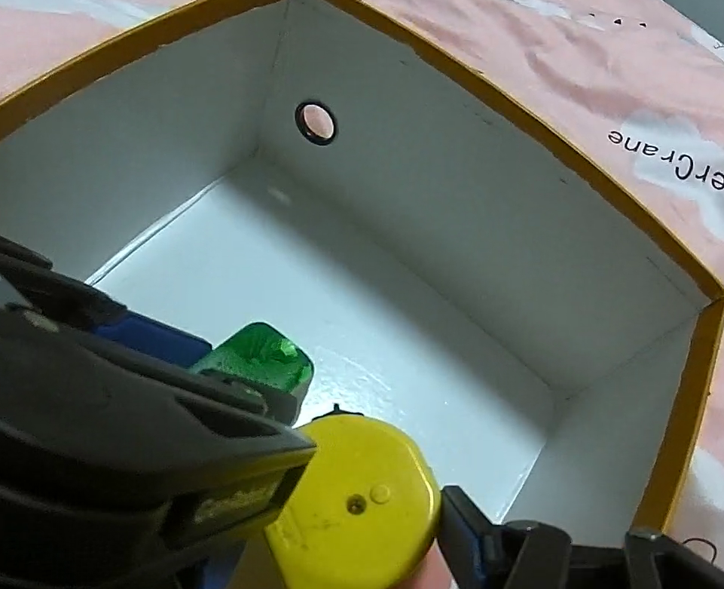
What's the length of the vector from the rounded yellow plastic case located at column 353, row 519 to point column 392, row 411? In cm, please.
Around 11.8 centimetres.
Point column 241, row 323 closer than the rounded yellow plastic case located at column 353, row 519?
no
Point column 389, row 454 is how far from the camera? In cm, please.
13.4 centimetres from the camera.
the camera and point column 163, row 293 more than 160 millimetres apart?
yes
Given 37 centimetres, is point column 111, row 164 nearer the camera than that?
yes
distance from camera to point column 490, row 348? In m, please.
Depth: 0.273 metres.
